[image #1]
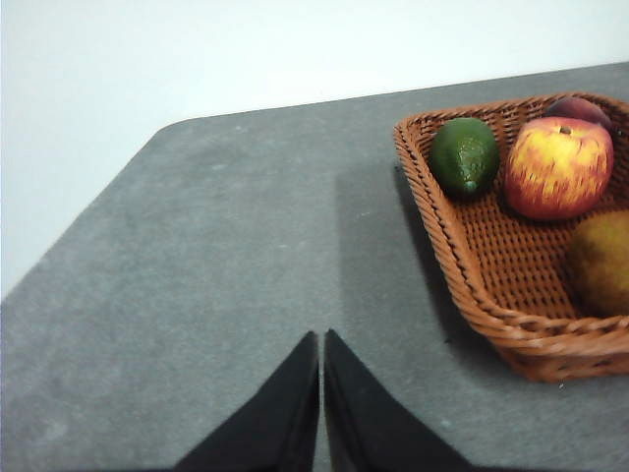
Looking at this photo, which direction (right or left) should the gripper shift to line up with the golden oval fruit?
right
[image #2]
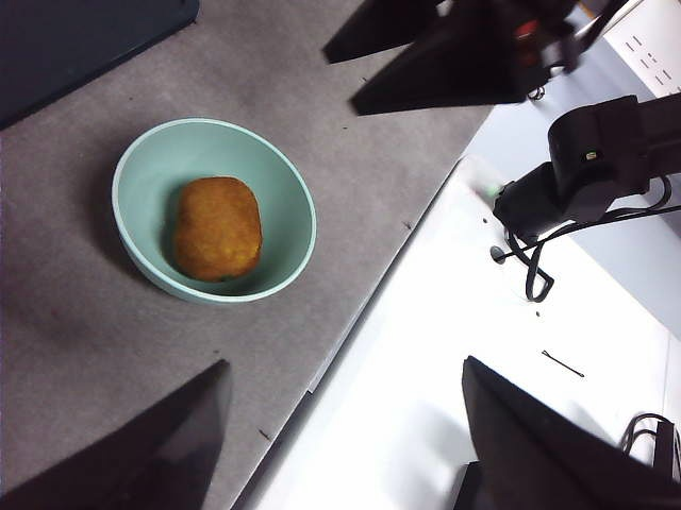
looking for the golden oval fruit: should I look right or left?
left
